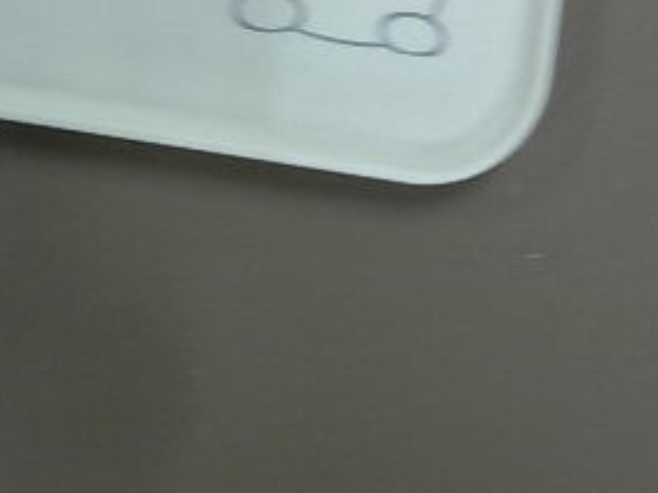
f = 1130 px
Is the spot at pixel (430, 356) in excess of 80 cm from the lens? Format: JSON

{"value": false}

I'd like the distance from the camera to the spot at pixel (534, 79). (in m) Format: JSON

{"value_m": 0.321}

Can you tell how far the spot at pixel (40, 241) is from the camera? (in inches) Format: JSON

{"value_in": 12.9}

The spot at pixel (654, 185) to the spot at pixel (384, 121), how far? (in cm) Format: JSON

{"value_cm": 8.0}

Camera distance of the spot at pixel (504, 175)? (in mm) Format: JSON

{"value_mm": 325}

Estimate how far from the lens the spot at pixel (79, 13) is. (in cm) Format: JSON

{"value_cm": 32.2}

